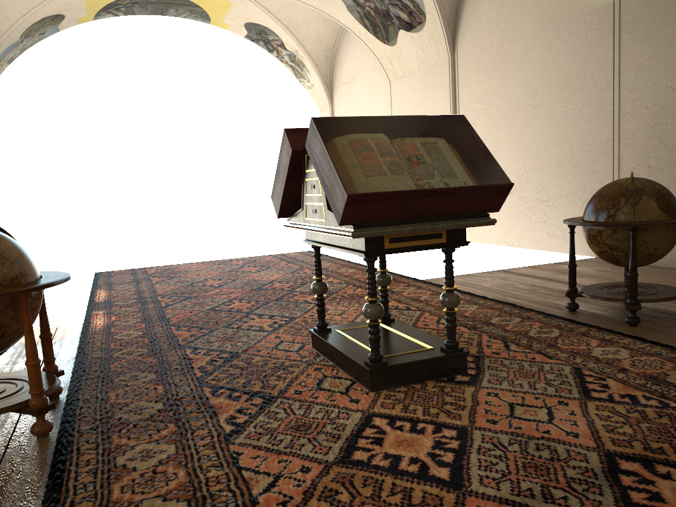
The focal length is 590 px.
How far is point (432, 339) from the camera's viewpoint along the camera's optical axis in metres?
4.76

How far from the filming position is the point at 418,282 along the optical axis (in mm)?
8471

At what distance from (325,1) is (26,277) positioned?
45.7 feet

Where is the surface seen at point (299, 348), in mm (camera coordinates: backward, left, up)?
(-5395, 356, -765)

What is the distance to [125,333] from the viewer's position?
6.38 m

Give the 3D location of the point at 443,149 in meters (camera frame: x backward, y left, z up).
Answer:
(-4.16, -0.75, 0.82)

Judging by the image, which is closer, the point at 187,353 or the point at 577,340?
the point at 577,340

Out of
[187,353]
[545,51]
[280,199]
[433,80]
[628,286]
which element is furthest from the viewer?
[433,80]

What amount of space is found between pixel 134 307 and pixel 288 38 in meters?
13.9

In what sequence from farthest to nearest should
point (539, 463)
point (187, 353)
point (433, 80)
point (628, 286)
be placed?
point (433, 80)
point (628, 286)
point (187, 353)
point (539, 463)

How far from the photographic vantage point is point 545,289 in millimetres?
7515

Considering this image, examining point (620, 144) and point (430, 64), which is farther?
point (430, 64)

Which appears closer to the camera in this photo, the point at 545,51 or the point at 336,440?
the point at 336,440

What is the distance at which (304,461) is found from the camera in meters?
3.17

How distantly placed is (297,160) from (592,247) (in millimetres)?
3244

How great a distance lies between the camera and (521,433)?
3.34 metres

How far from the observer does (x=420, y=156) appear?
405 cm

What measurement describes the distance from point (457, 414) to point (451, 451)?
497mm

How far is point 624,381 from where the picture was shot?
4.05 m

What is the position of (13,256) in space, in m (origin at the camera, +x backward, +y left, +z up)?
(-3.79, 2.10, 0.06)

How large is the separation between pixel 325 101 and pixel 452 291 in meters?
17.5

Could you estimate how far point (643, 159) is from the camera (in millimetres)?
8796

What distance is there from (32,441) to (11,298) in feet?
3.02
